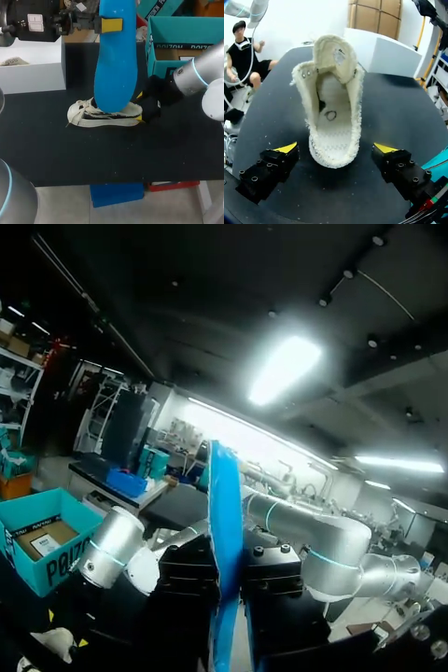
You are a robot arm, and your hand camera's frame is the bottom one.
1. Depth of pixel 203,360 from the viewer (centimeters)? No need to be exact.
around 411 centimeters
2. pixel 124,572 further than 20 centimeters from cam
yes
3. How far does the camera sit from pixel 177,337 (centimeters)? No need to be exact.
around 346 centimeters
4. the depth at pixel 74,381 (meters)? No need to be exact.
around 3.16 meters
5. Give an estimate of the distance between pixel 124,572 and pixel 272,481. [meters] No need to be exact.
around 1.14 meters
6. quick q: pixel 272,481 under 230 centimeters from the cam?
yes
